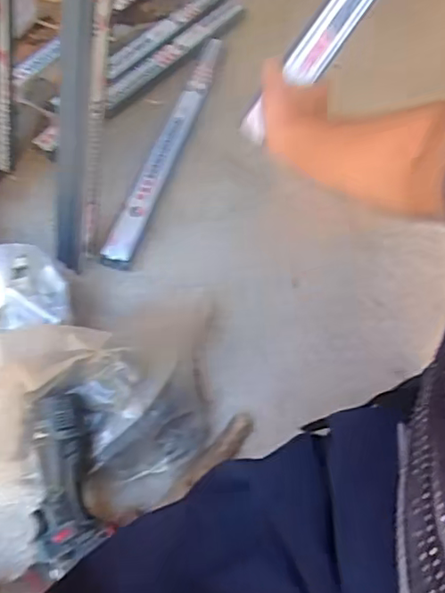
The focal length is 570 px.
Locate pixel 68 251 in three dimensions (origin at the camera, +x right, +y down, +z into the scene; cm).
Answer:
(-23.9, -7.0, 85.5)

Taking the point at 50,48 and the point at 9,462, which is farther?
the point at 50,48

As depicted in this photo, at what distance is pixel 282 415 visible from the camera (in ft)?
2.643

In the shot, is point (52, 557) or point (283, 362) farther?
point (283, 362)

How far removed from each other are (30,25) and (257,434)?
38.71 inches

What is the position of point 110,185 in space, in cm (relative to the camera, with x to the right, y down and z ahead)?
(-19.8, -19.7, 97.0)

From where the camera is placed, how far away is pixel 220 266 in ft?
3.055

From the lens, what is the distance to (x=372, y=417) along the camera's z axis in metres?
0.402

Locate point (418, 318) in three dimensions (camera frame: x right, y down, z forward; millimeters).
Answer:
(297, 28, 928)

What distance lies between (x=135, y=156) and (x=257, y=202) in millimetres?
240

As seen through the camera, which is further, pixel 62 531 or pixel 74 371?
pixel 74 371

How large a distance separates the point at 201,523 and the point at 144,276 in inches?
19.48

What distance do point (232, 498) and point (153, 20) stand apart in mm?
1166

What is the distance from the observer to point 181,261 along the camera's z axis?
0.913 meters

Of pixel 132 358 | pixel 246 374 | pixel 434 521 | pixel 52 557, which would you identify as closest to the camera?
pixel 434 521

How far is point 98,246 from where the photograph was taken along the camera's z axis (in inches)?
33.90

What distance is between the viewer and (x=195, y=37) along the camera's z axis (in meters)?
1.220

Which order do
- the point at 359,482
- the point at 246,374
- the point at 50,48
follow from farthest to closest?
the point at 50,48 → the point at 246,374 → the point at 359,482

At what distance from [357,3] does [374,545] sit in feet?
1.920

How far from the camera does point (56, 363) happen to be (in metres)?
0.655

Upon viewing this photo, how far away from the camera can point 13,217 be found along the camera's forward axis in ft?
2.916

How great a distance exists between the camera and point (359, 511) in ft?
1.223

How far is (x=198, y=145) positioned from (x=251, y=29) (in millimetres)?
443
